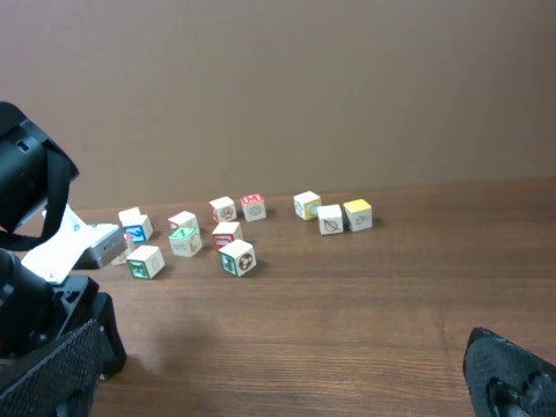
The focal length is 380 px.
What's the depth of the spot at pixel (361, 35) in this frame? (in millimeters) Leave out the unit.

521

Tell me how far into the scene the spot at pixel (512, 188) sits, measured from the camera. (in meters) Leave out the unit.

0.554

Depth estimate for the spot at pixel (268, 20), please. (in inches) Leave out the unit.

20.8

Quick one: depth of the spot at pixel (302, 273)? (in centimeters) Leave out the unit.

43.4

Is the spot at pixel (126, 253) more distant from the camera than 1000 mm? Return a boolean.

False

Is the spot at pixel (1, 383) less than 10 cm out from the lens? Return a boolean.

True

